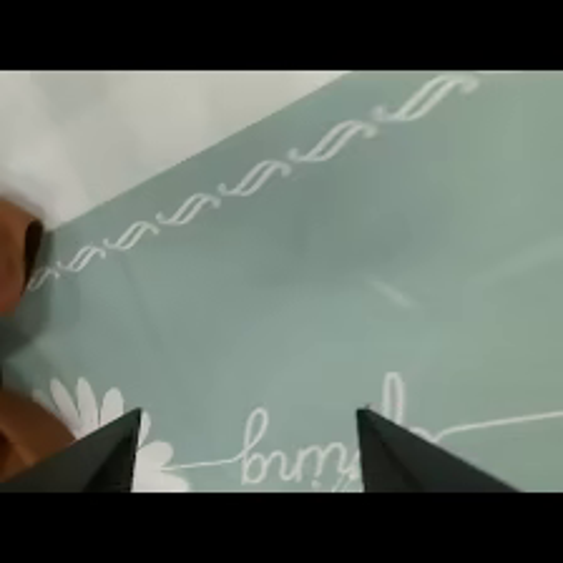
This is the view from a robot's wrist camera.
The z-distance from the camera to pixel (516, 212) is 19 cm.
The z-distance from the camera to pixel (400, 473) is 16 cm.
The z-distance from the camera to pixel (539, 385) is 20 cm.
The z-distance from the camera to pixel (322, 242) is 23 cm.
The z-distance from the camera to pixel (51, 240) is 29 cm.
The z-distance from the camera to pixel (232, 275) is 25 cm.
